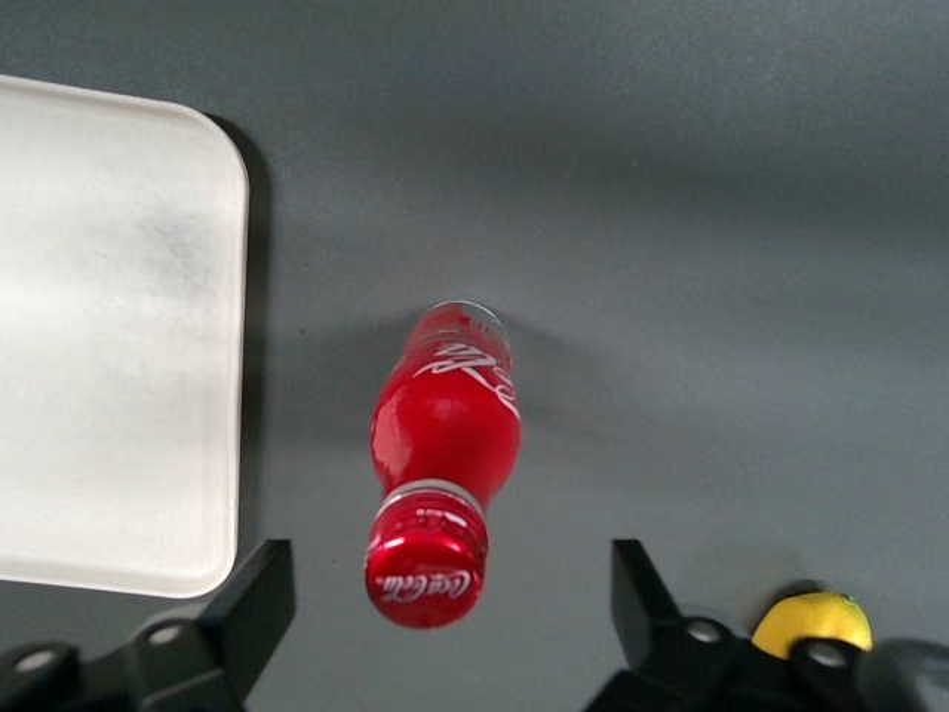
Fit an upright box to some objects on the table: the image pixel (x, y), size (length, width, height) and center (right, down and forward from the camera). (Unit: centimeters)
- red Coca-Cola bottle: [447, 422], [4.3, 3.9, 18.2], [-0.8, 1.2, 20.7] cm

